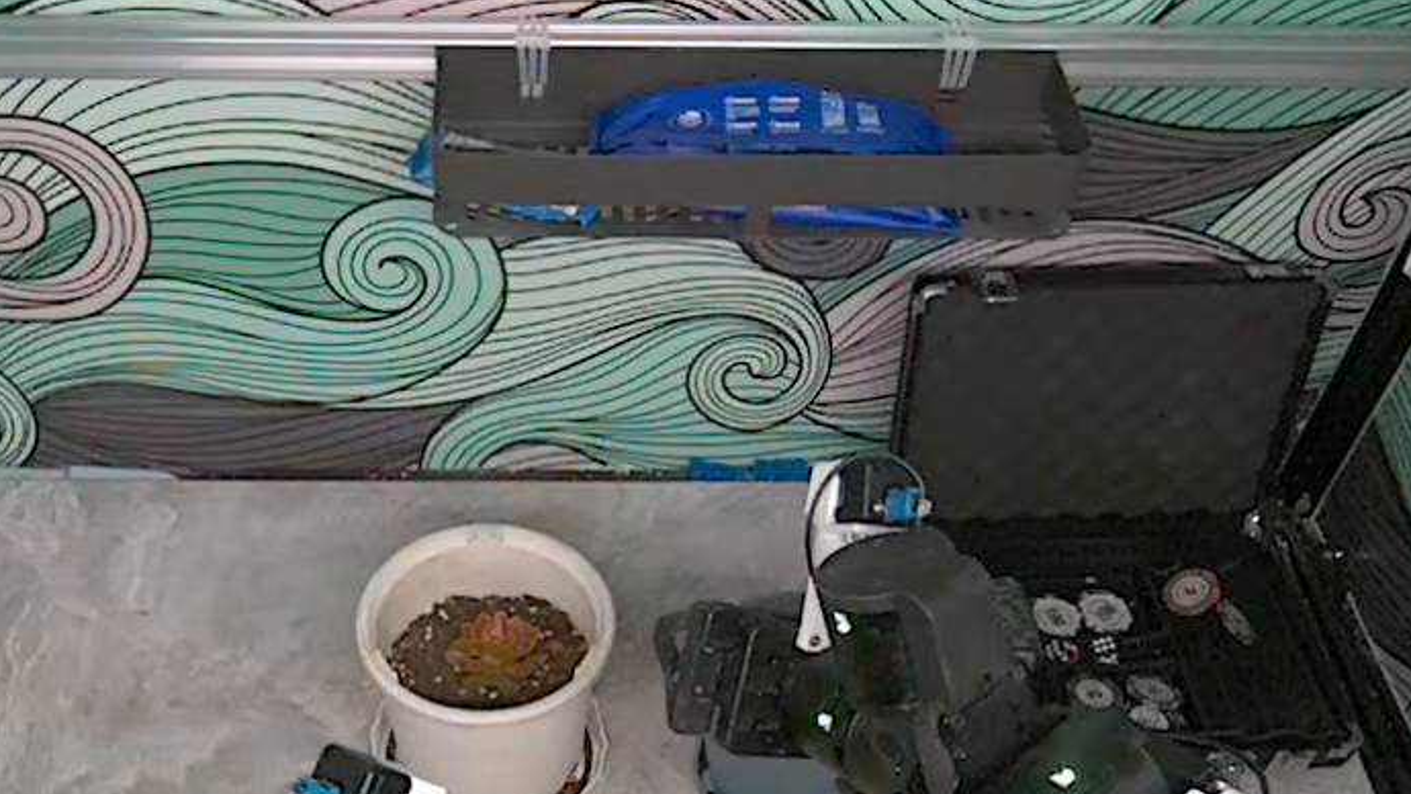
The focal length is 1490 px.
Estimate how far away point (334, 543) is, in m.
1.195
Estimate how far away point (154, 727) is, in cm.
107.9
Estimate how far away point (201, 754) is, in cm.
106.1
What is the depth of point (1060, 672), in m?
1.084
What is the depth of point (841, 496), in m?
0.693
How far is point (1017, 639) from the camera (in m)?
1.078
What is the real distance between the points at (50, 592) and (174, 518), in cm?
11.6
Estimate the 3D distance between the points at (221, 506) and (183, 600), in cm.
10.6
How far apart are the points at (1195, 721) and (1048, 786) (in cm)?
57.0
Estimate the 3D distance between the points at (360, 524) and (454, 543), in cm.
21.9
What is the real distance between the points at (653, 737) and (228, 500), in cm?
41.6
